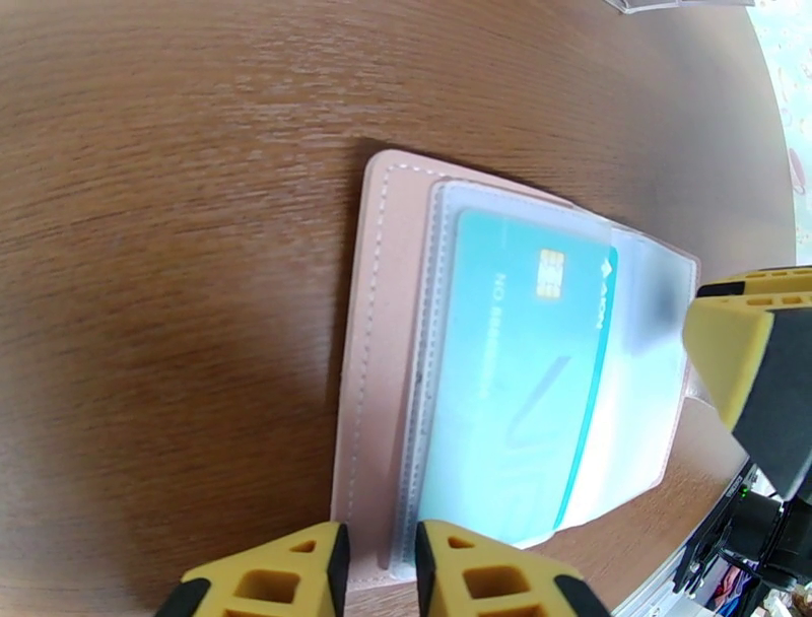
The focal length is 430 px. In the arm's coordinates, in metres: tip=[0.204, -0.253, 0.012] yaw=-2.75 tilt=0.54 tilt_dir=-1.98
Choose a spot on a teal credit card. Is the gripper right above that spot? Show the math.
Teal credit card: pixel (531, 287)
Going straight down, the gripper lands at: (394, 526)
Offset right in the picture ≈ 0.033 m
Offset up in the picture ≈ 0.054 m
Picture right, in the arm's axes = (cos(yaw), sin(yaw)) = (cos(-2.75), sin(-2.75)) = (-0.924, -0.382)
Picture up, in the arm's axes = (-sin(yaw), cos(yaw)) = (0.382, -0.924)
Move = offset right * picture right + offset up * picture up = 0.033 * (-0.924, -0.382) + 0.054 * (0.382, -0.924) = (-0.010, -0.063) m
New position = tip + move = (0.204, -0.253) + (-0.010, -0.063) = (0.194, -0.316) m
Distance to move = sqrt((-0.010)^2 + (-0.063)^2) = 0.064 m
Lined up (within 0.02 m)? 0.064 >= 0.02, so no
